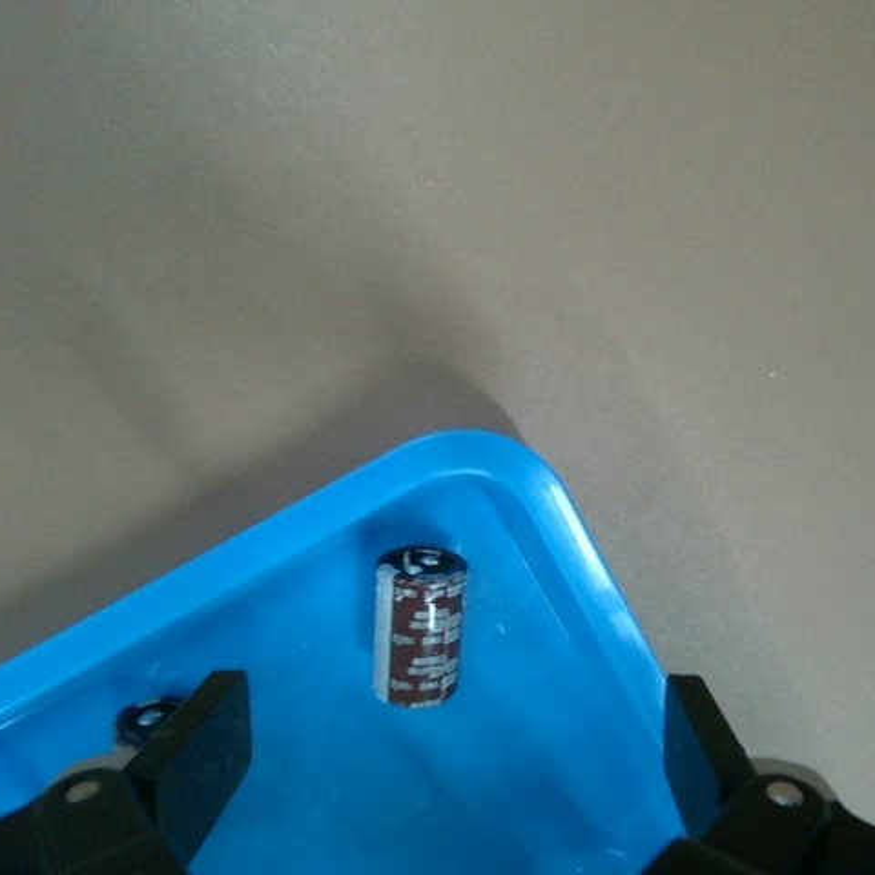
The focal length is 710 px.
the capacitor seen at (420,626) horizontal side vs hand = left
